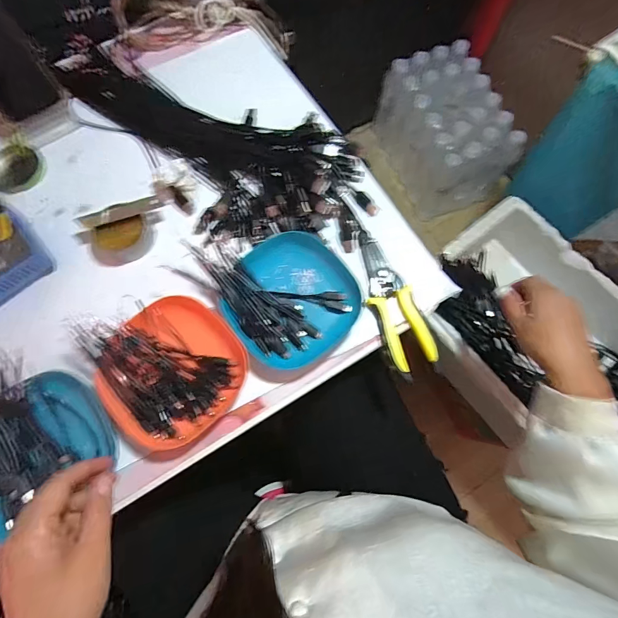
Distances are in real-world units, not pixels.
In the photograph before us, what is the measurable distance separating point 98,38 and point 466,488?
41.95 inches

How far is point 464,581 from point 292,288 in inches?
11.76

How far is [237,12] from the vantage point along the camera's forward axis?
0.511 m

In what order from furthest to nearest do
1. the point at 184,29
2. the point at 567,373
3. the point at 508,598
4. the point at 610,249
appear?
the point at 610,249 > the point at 184,29 > the point at 567,373 > the point at 508,598

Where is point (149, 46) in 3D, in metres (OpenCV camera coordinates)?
(-0.234, -0.384, 0.522)

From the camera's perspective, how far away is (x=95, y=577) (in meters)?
0.254

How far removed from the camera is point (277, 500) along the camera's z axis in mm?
441

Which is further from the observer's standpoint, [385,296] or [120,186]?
[120,186]

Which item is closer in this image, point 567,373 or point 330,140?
point 567,373

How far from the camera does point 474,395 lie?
1.970ft

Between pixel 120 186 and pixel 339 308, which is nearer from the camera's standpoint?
pixel 339 308

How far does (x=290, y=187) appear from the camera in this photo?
417 millimetres

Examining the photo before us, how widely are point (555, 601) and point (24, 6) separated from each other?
76.3 centimetres

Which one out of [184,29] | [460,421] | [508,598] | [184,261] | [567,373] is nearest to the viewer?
[508,598]

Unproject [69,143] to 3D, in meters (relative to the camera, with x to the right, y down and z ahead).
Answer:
(-0.319, -0.221, 0.474)

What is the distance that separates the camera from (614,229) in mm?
568

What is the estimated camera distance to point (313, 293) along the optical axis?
41.6 cm

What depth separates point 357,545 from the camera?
273 mm

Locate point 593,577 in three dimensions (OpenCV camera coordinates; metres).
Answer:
(0.211, 0.199, 0.264)

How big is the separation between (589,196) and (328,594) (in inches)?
26.11

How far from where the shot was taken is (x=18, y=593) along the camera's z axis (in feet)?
0.733

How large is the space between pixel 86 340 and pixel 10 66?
364 mm

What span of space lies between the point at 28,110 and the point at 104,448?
441mm
